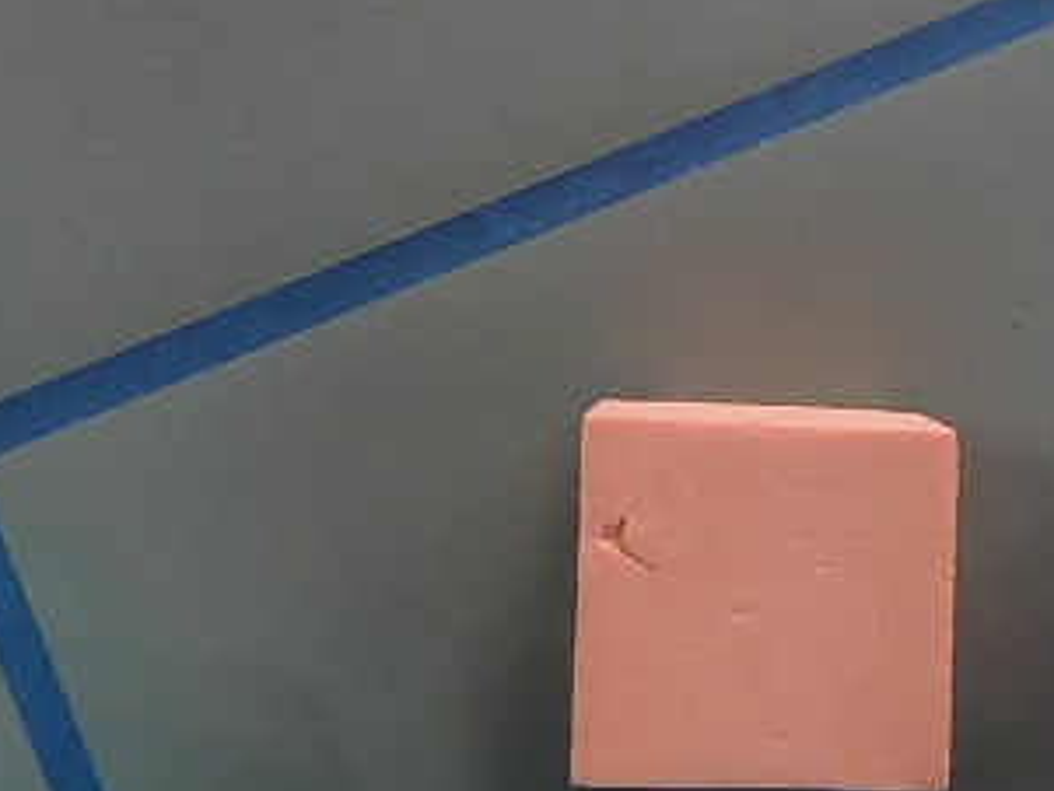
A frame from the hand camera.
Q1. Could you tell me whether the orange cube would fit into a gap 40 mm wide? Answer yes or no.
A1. No

